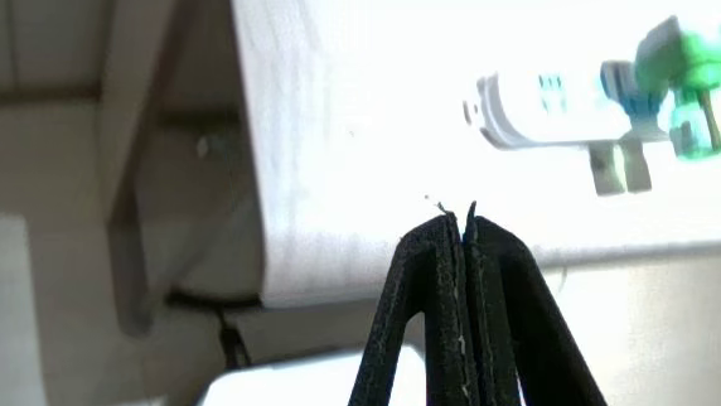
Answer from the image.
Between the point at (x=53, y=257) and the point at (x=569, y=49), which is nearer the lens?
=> the point at (x=569, y=49)
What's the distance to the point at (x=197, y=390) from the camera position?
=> 108.1 cm
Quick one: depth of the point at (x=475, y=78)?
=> 51.8 cm
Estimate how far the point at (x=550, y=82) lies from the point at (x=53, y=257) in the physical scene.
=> 78.7 cm
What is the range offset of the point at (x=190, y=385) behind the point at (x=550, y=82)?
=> 57.1 cm
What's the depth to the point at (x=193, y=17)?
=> 51.5 cm
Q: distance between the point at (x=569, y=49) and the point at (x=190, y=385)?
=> 72.9 cm
